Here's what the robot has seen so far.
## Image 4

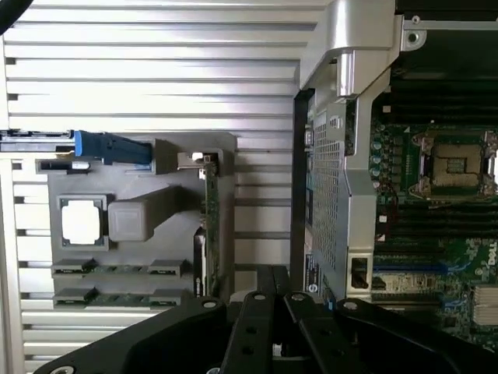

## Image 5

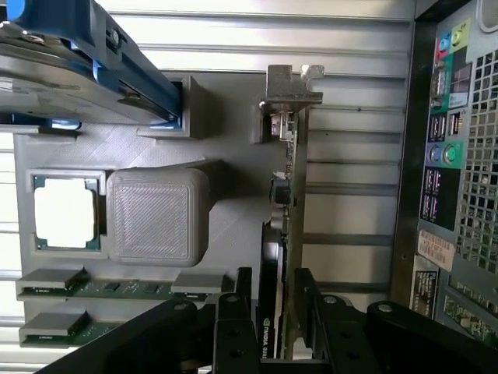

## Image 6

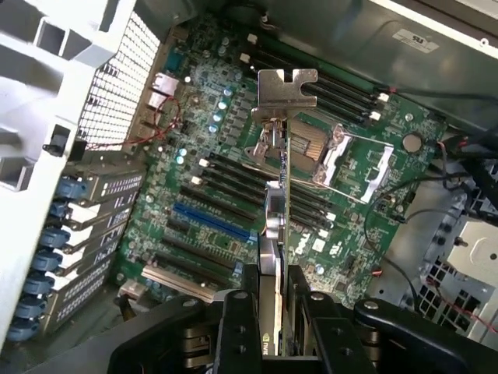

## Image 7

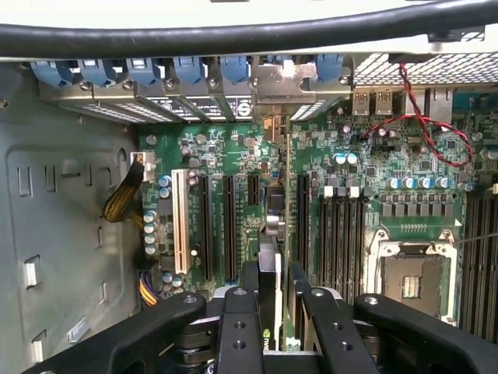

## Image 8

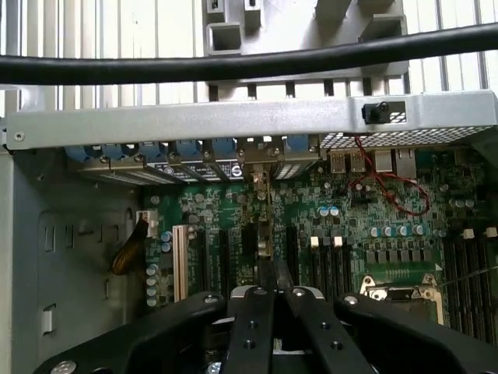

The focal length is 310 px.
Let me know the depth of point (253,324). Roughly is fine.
Roughly 0.09 m
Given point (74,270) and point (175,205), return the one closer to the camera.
Point (74,270)
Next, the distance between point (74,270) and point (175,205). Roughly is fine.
Roughly 0.11 m
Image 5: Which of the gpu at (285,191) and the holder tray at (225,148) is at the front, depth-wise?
The gpu
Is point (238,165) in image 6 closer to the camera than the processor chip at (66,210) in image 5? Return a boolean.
False
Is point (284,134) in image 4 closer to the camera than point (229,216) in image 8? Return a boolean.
False
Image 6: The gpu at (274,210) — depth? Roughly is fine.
Roughly 0.15 m
